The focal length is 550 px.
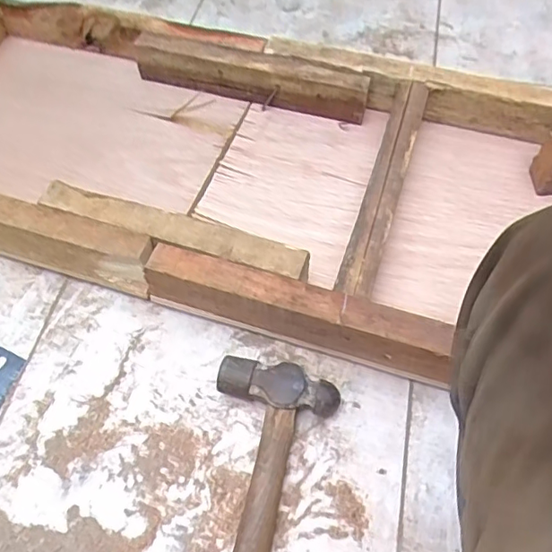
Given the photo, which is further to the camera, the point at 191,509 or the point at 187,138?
the point at 187,138

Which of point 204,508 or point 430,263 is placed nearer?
point 204,508

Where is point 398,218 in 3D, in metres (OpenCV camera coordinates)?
(0.145, -0.069, 0.651)

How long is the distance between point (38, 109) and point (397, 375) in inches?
22.06

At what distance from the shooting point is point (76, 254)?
22.23 inches

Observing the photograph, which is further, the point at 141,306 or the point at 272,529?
the point at 141,306

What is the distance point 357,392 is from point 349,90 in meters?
0.37

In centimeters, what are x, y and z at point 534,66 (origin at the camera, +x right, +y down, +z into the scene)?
(39.6, -32.1, 84.0)

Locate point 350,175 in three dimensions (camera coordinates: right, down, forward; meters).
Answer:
(0.093, -0.125, 0.679)

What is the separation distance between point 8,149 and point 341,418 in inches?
20.25

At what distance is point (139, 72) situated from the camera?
29.11 inches

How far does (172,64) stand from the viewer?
2.324 ft

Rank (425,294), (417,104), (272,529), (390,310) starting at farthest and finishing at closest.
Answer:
(417,104)
(425,294)
(390,310)
(272,529)

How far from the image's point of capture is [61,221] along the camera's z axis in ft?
1.83

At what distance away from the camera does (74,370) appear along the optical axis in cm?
56.6

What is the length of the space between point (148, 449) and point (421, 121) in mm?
512

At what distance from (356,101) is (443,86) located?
4.24 inches

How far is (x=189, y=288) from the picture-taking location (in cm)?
54.6

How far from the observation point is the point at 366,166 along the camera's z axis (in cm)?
68.2

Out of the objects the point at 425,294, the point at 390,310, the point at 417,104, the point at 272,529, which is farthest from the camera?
the point at 417,104

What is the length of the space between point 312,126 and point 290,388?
0.35 meters

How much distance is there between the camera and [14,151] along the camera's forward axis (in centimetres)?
67.9

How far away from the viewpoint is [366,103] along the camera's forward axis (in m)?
0.69
